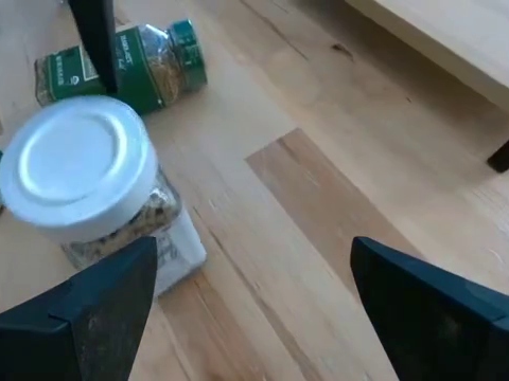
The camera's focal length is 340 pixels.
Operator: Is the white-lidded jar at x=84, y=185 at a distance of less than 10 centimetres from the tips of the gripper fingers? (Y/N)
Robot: Y
